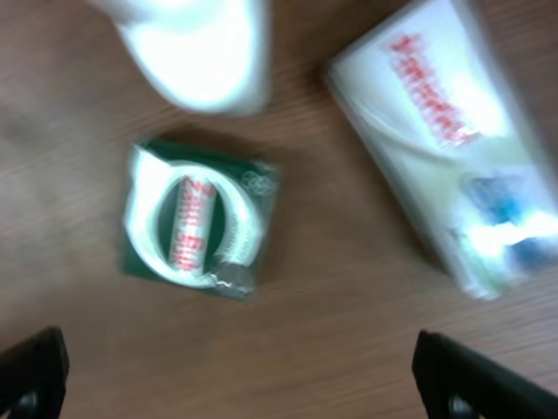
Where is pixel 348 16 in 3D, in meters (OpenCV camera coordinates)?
(0.030, -0.085, 0.169)

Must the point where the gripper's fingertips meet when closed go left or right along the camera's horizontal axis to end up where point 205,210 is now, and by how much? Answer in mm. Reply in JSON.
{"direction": "left", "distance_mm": 24}

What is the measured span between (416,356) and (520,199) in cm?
9.6

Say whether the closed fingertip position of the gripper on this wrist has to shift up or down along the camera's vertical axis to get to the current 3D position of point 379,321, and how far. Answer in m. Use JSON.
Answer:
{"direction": "down", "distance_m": 0.024}

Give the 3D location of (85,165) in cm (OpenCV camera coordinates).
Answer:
(-9.7, -2.2, 18.2)

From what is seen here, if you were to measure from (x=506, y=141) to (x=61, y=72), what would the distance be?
0.650 ft

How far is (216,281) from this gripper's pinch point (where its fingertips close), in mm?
75

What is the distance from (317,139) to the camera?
0.180 m

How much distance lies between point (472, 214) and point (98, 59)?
0.180 meters

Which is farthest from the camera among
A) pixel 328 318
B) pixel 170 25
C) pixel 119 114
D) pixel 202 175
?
pixel 328 318

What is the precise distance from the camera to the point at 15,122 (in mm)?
177

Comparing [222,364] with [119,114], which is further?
[222,364]

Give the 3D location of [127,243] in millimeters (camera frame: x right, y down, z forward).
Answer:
(-68, 15, 165)

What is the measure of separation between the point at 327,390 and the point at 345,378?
0.012 metres

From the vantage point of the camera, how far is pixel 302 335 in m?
0.202

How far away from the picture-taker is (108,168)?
0.599 ft

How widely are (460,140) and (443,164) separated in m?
0.011

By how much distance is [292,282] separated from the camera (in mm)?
196

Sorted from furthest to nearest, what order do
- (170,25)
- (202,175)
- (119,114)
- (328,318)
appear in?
(328,318)
(119,114)
(202,175)
(170,25)

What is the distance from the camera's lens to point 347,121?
0.586ft

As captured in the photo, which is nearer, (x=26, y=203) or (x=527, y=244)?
(x=527, y=244)

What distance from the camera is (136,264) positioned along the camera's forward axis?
16.7 centimetres

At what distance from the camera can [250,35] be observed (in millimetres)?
83

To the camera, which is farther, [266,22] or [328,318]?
[328,318]

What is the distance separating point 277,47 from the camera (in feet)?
0.562

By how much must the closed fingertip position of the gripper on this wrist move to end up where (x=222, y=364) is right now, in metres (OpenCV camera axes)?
(-0.024, 0.051, 0.112)

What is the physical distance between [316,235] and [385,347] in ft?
0.236
